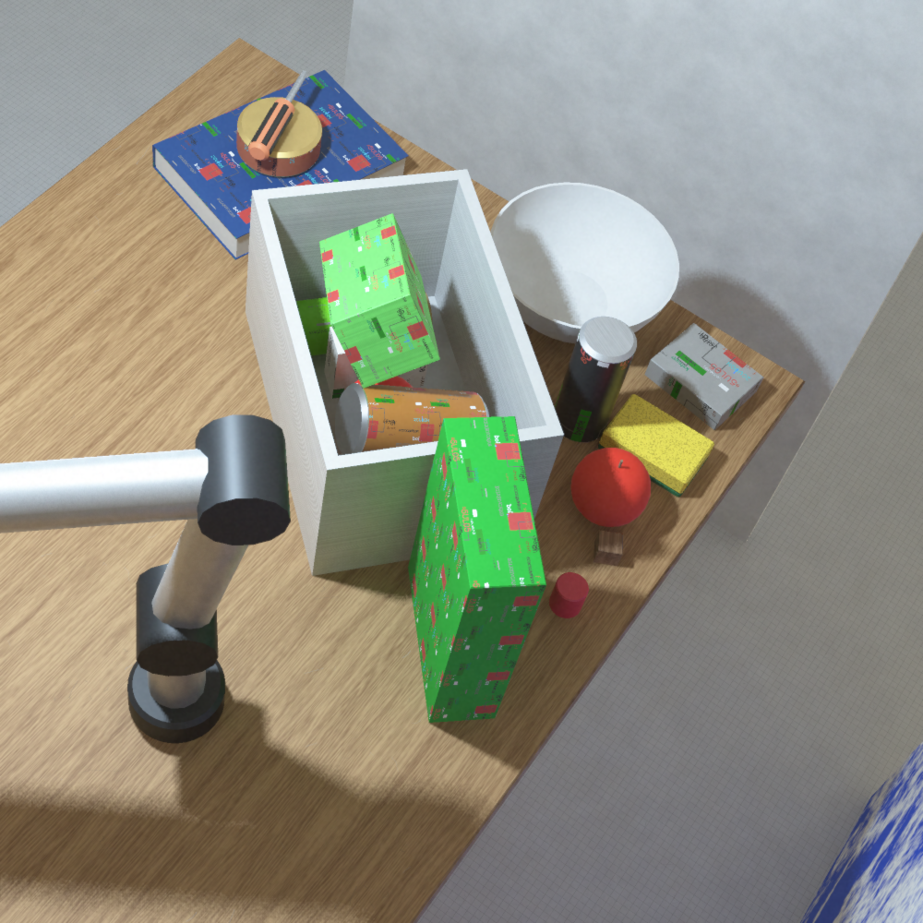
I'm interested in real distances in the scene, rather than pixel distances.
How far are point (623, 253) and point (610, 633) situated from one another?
427mm

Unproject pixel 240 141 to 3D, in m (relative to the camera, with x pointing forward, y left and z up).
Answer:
(1.606, 0.221, 0.320)

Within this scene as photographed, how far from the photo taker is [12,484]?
3.411ft

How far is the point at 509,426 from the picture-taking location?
4.070 feet

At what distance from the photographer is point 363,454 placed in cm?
128.2

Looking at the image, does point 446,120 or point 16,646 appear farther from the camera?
point 446,120

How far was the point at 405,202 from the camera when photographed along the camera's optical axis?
1472 millimetres

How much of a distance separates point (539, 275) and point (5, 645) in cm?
64.7

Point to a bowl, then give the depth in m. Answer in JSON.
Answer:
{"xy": [583, 258], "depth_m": 1.651}

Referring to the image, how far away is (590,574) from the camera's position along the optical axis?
145.1 centimetres

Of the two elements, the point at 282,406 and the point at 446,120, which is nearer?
the point at 282,406

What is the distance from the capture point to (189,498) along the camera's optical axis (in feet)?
3.404

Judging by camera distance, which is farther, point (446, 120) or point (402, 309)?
point (446, 120)

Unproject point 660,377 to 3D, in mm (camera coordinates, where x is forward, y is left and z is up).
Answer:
(1573, -195, 83)

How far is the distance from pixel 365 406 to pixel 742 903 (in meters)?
0.950

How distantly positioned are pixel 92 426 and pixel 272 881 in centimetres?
45.6

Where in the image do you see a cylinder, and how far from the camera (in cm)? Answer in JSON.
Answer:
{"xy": [569, 594], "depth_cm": 139.7}

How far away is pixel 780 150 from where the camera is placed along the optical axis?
1759mm

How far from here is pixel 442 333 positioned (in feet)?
5.173
